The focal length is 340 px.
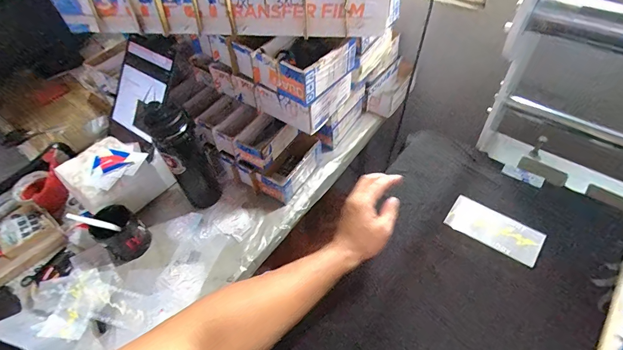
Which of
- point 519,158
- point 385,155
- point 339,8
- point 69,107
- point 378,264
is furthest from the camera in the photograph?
point 69,107

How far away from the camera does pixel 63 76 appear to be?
1270mm

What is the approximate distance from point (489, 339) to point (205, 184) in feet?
2.077

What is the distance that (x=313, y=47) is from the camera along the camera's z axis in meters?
0.632

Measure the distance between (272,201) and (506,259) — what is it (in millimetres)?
474

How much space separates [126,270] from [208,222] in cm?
19.6

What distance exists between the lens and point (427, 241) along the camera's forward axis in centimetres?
56.0

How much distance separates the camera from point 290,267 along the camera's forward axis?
448 mm

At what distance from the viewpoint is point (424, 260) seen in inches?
21.02

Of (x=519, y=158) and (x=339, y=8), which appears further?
(x=519, y=158)

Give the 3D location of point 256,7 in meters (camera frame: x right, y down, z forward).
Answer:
(-0.095, -0.290, 0.590)

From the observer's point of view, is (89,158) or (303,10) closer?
(303,10)

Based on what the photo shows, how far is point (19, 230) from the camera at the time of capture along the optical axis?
755mm

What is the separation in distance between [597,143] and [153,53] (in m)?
0.952

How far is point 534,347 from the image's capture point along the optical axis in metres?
0.450

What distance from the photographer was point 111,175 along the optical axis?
71.7 cm

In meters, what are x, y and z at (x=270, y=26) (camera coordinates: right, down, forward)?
(-0.074, -0.267, 0.613)

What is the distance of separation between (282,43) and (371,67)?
233mm

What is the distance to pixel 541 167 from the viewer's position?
0.798 m

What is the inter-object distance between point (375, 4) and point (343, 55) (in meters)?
0.097

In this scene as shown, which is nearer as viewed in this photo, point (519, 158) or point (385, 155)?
point (519, 158)

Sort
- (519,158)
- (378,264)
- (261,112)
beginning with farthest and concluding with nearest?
(519,158), (261,112), (378,264)

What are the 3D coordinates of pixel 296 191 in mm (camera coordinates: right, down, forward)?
(-36, 40, 809)
